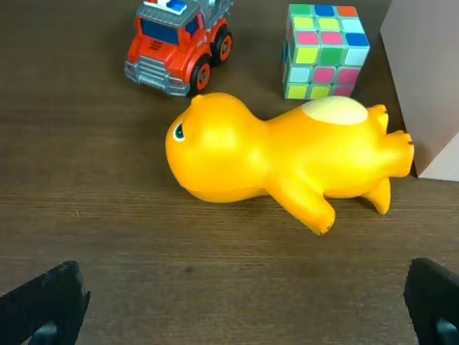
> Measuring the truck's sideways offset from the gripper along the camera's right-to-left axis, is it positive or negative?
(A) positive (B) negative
(A) positive
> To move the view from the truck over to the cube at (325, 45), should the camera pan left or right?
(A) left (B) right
(B) right
